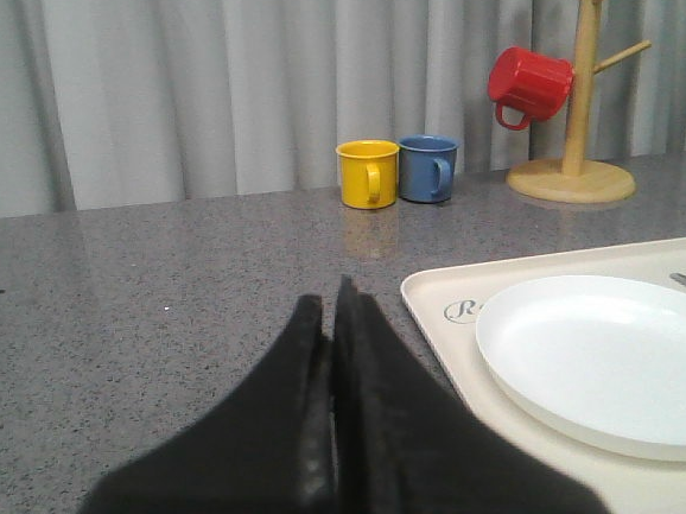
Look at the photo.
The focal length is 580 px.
(1) Starting your eye at the wooden mug tree in the image and moving it to the yellow mug at pixel (368, 160), does your gaze move left or right?
Solution: left
(2) Which arrow key, right or left, moves a cursor on this image from the red mug at pixel (529, 81) toward the blue mug at pixel (426, 157)?
Solution: left
(3) Claim one: the wooden mug tree sits left of the yellow mug at pixel (368, 160). Claim two: the wooden mug tree sits right of the yellow mug at pixel (368, 160). Which claim is true, the first claim or the second claim?
Solution: the second claim
(4) If the arm must stay on the far side of the blue mug at pixel (426, 157) from the red mug at pixel (529, 81), which side of the blue mug at pixel (426, 157) should it be on, right or left?
Solution: left
